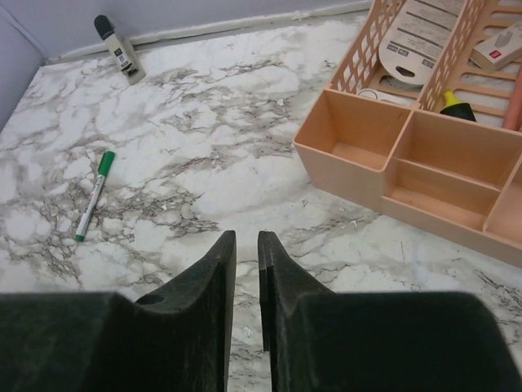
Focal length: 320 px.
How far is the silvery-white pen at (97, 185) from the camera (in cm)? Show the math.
Real size ~ 14.0 cm
Edges: (77, 240), (110, 151)
Size in the image = sqrt((110 - 77)**2 + (240 - 151)**2) = 95 px
Distance from the camera = focal length * real size / size in the image = 320 * 14.0 / 95 = 47.2 cm
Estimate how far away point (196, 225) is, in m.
0.389
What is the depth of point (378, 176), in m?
0.254
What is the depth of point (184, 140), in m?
0.456
